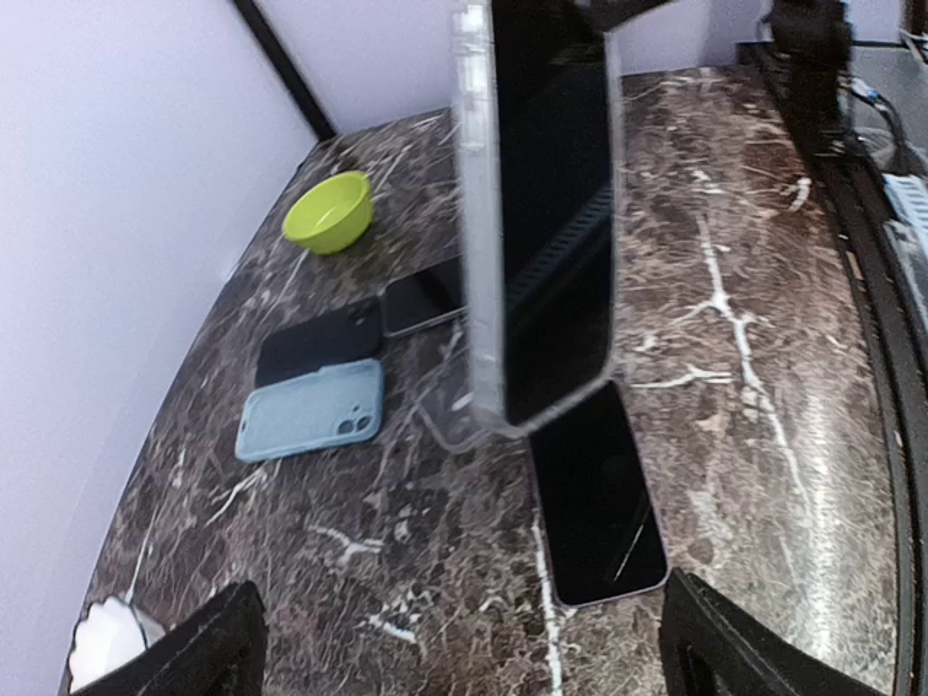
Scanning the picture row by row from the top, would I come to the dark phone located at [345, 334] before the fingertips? Yes
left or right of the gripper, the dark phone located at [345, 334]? Left
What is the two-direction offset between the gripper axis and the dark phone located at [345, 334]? Left by 10.5 cm, down by 8.8 cm
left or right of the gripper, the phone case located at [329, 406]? Left
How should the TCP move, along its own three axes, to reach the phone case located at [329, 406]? Left by 11.0 cm, down by 13.0 cm, forward by 30.3 cm
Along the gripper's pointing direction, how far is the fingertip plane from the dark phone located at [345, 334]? About 36.8 cm
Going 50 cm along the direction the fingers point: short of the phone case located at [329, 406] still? No
